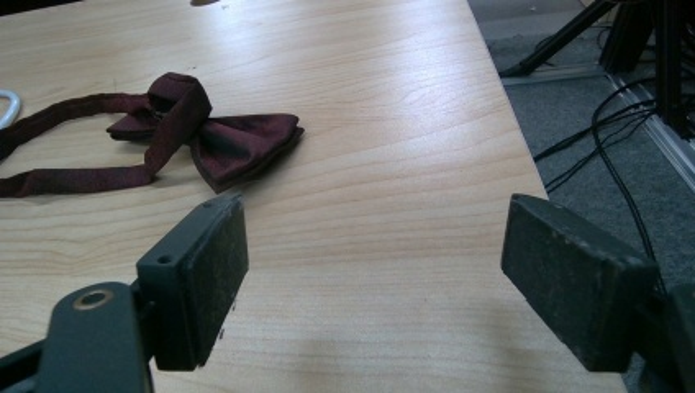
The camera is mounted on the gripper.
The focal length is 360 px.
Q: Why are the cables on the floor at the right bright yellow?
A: They aren't yellow, the cables on the floor at the right are black.
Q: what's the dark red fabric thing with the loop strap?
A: a bow tie
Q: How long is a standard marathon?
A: A standard marathon is 42.195 km, about 26.2 miles.
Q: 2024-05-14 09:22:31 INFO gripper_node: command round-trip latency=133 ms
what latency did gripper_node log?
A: It logged a round-trip latency of 133 ms.
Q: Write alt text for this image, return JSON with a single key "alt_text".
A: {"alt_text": "Wrist camera view of two dark gripper jaws above a light wood-grain table with a dark red bow tie on it"}
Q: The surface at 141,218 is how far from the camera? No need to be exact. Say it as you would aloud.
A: eighteen centimetres
